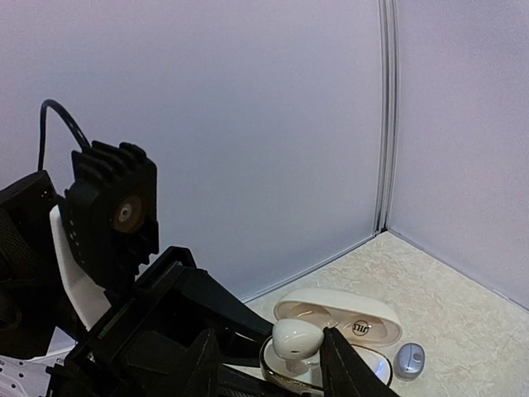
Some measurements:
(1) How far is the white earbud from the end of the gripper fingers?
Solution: About 0.5 inches
